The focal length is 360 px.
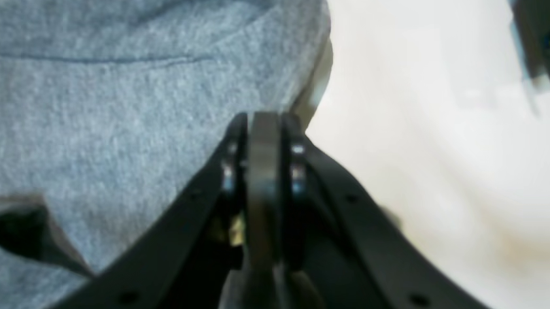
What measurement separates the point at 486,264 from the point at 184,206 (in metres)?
0.111

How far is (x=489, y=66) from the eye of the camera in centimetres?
12.8

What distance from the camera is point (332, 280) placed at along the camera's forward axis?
0.080 m

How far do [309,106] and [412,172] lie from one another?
0.149ft

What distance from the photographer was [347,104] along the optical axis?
13.5 centimetres

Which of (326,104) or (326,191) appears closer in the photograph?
(326,191)

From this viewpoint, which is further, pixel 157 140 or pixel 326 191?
pixel 157 140

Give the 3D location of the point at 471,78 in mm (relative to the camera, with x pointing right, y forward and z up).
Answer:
(70, 129, 27)

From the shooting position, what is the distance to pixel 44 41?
0.137 meters

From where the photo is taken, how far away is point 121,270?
62 millimetres

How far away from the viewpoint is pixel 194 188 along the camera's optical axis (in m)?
0.088

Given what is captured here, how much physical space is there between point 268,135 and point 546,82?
10.1cm

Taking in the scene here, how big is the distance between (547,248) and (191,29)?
148 mm

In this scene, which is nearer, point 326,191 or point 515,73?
point 326,191

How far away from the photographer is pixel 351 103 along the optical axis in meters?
0.134

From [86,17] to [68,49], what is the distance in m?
0.015

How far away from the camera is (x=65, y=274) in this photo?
12.9cm

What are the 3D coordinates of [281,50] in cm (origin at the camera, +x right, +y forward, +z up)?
(0.2, 12.2, 3.5)

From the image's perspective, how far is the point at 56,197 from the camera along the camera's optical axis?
138 mm

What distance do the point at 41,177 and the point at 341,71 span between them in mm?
123

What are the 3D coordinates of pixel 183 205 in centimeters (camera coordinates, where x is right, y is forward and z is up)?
(-2.1, 8.1, -1.2)
